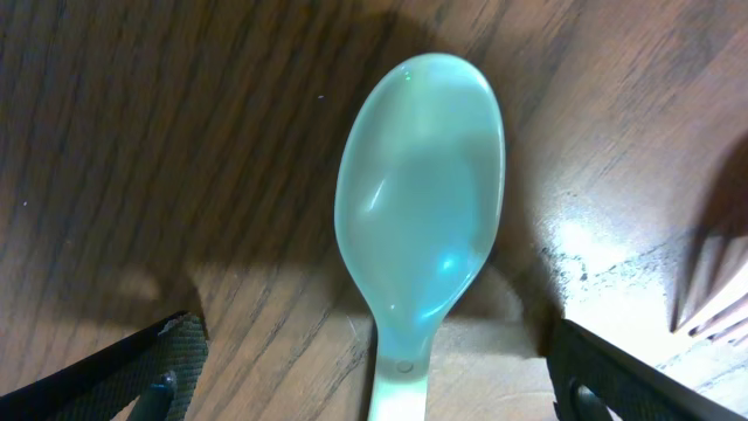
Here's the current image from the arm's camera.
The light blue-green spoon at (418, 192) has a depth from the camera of 0.08m.
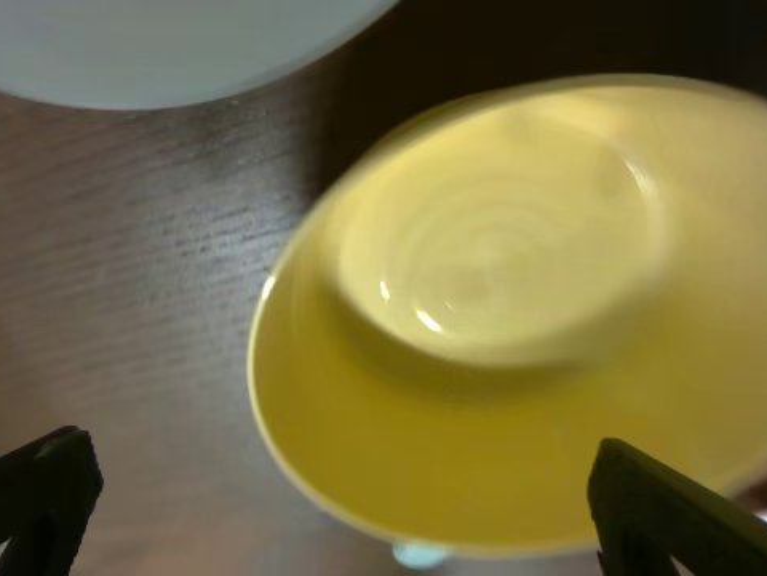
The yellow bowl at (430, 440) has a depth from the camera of 0.15m.
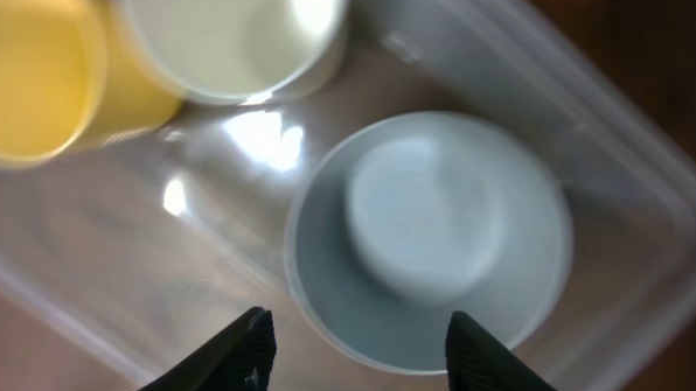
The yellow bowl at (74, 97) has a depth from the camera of 0.17m.
